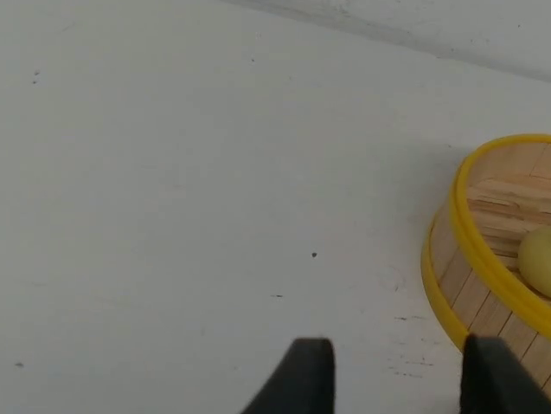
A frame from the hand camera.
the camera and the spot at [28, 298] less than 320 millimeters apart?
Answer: No.
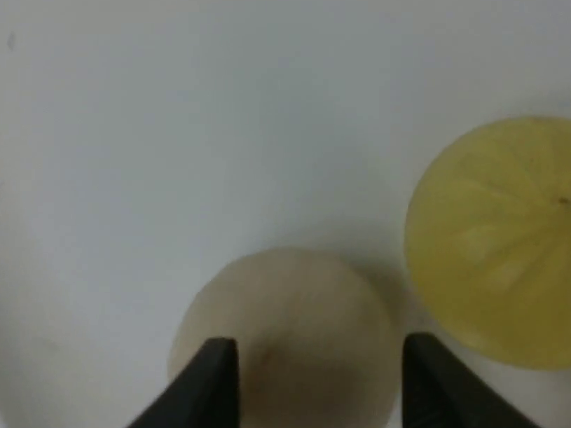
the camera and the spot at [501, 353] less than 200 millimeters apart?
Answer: Yes.
